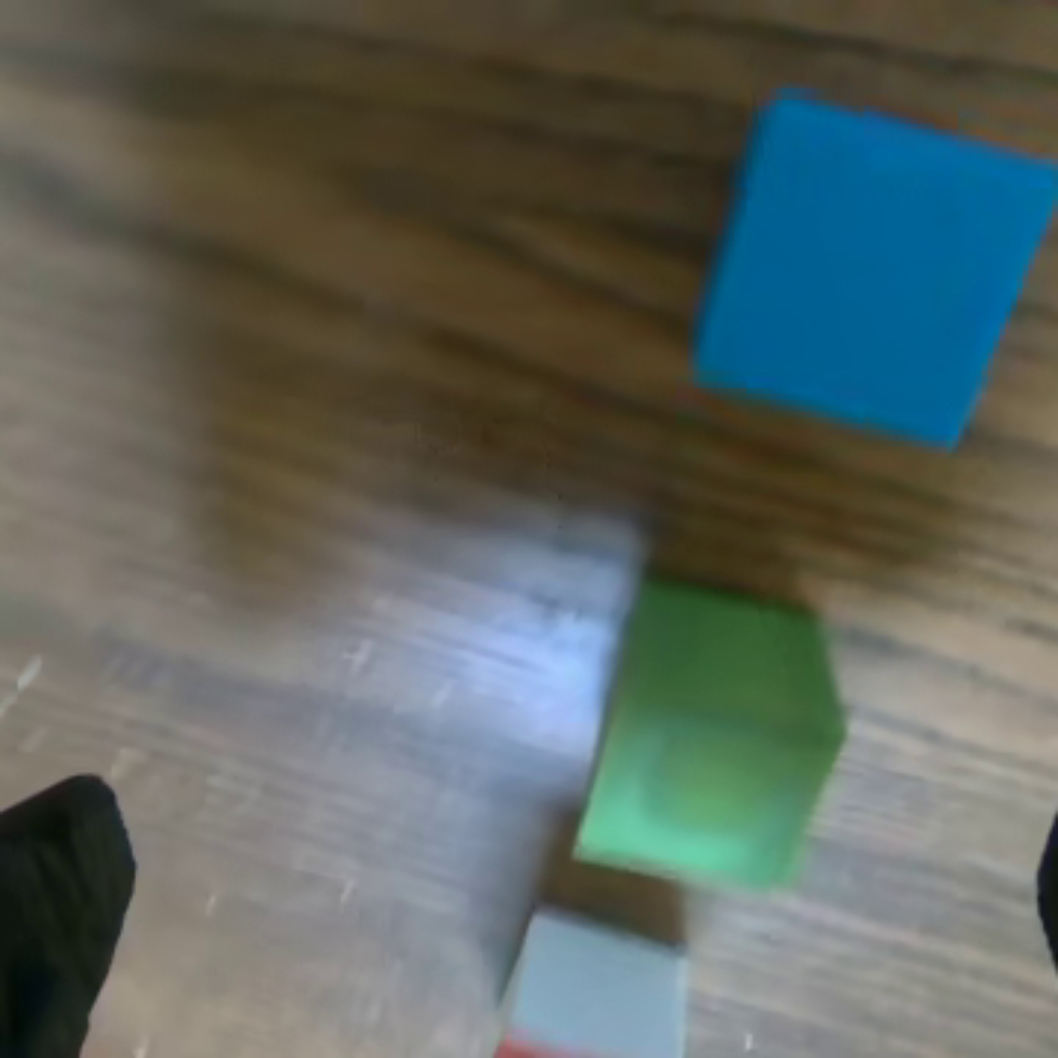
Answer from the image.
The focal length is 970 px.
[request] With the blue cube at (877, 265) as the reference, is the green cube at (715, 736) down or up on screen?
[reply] down
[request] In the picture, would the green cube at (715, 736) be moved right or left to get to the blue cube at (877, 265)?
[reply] right
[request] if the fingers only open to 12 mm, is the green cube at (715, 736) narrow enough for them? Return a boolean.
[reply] false
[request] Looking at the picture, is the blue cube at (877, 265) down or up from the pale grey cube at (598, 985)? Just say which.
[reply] up
